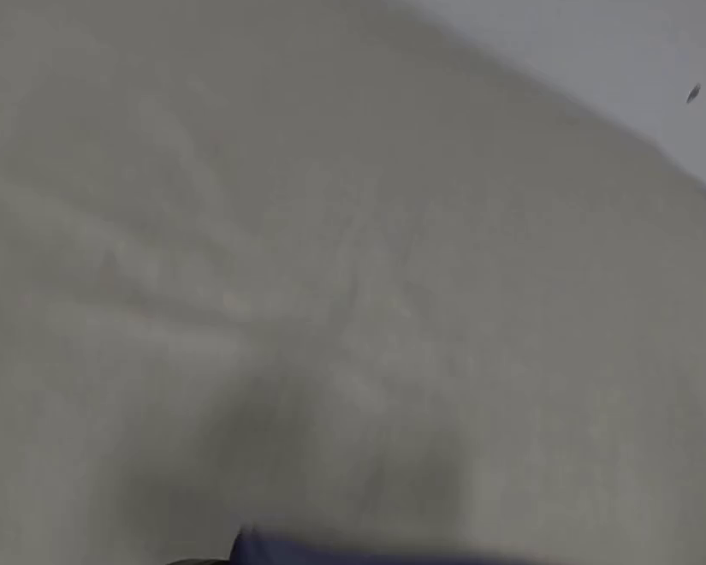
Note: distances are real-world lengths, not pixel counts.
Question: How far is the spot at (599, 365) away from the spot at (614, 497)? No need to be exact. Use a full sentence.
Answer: Going straight from the spot at (599, 365) to the spot at (614, 497) covers 12 cm.

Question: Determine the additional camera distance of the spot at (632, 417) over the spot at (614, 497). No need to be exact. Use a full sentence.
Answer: In this image, the spot at (632, 417) is behind the spot at (614, 497) by roughly 6 cm.

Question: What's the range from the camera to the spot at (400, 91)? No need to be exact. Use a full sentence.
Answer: The depth at the spot at (400, 91) is 58 cm.

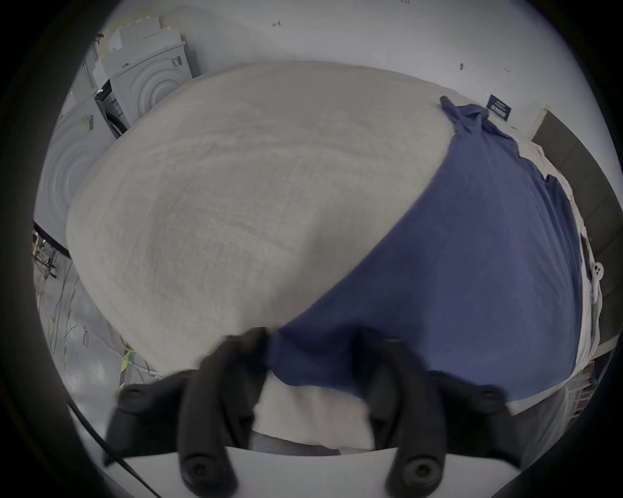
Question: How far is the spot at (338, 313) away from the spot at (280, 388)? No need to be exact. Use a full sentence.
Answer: Going straight from the spot at (338, 313) to the spot at (280, 388) covers 6 cm.

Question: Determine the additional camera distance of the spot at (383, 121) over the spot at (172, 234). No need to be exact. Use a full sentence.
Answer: In this image, the spot at (383, 121) is behind the spot at (172, 234) by roughly 8 cm.

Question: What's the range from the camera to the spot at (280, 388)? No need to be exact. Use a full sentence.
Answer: The depth at the spot at (280, 388) is 9 cm.

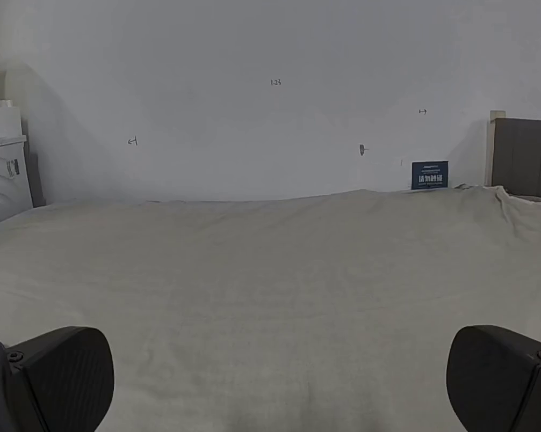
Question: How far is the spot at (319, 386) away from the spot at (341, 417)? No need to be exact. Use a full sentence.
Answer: Going straight from the spot at (319, 386) to the spot at (341, 417) covers 5 cm.

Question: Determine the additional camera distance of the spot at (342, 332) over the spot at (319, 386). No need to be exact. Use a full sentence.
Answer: In this image, the spot at (342, 332) is behind the spot at (319, 386) by roughly 9 cm.

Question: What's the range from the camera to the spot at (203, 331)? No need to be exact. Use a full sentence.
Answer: The depth at the spot at (203, 331) is 45 cm.

